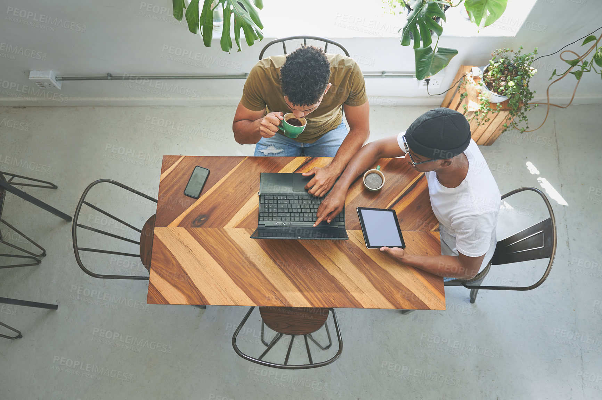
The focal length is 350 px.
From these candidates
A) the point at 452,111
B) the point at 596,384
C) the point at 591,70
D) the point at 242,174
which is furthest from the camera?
the point at 591,70

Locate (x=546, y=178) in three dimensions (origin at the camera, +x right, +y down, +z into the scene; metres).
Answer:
(1.80, -0.16, 2.58)

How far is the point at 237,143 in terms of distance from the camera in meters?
2.76

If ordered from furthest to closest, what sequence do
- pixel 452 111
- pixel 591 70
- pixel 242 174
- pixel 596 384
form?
pixel 591 70
pixel 596 384
pixel 242 174
pixel 452 111

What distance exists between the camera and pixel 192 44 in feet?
7.61

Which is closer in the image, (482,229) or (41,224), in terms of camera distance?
(482,229)

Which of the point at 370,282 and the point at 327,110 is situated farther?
the point at 327,110

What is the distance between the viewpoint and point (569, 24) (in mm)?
2207

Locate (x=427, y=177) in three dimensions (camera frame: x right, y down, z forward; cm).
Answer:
(60, -11, 166)

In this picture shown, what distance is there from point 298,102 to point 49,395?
2249mm

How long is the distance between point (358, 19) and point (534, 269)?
6.56 ft

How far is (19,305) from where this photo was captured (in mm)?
2164

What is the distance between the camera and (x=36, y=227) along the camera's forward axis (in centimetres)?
248

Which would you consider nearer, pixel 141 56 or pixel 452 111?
pixel 452 111

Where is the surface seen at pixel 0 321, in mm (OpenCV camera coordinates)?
(-1927, 778, 2254)

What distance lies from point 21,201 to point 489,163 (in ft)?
11.3

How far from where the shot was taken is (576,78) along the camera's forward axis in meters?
2.42

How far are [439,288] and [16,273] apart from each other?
105 inches

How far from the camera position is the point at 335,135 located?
204 centimetres

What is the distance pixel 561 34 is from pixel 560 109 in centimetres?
72

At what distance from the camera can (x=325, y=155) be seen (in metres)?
2.04

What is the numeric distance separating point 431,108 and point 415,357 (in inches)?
72.4

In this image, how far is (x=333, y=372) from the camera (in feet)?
6.93
